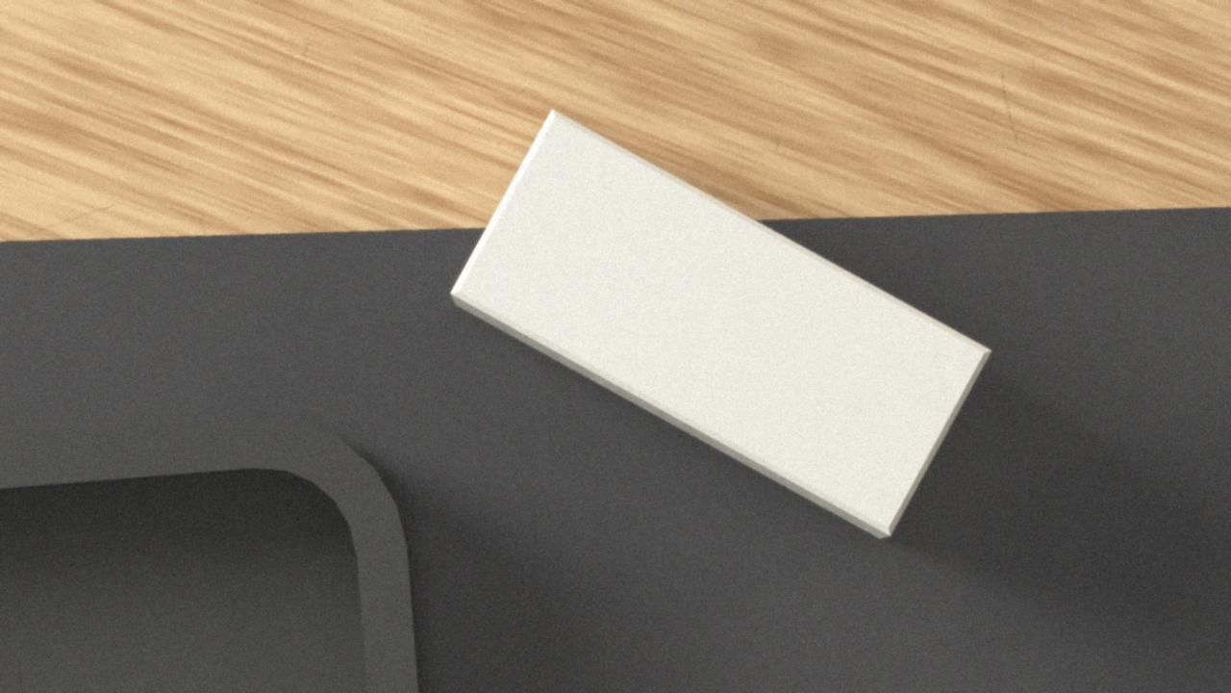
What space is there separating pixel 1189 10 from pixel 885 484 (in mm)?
89

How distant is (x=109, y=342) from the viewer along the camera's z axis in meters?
0.78

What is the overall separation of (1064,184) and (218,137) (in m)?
0.12

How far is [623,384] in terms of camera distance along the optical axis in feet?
2.47

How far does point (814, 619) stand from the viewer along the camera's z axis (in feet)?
2.56

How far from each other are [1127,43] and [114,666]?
0.17m

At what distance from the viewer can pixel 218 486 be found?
778 millimetres

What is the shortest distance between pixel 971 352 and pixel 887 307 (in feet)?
0.04

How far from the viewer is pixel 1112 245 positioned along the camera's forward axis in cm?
78.3

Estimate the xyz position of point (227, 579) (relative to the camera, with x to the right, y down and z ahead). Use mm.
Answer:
(-55, 33, 778)

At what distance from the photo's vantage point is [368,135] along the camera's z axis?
78.6 centimetres

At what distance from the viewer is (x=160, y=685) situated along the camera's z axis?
777 mm

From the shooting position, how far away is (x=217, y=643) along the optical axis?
77.7 cm

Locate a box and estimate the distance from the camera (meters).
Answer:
(719, 325), 0.753 meters

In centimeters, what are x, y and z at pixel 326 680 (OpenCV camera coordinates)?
(-4.1, 4.7, 77.7)
